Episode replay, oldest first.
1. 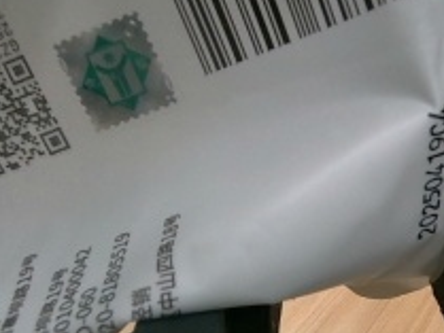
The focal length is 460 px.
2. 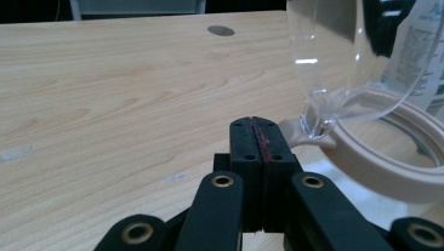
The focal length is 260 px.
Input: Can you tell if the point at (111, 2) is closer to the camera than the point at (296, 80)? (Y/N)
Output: N
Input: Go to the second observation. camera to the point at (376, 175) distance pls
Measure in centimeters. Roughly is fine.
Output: 12 cm
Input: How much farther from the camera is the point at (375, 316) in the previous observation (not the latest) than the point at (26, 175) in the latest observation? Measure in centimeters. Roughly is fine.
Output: 6 cm
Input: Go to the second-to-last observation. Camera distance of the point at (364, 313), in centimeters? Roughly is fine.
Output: 26 cm
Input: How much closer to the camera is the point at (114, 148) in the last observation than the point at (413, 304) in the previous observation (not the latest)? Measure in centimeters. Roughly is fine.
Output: 3 cm
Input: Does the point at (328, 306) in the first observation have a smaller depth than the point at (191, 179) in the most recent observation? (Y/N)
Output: N
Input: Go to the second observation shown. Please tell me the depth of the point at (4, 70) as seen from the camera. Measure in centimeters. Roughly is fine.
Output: 29 cm
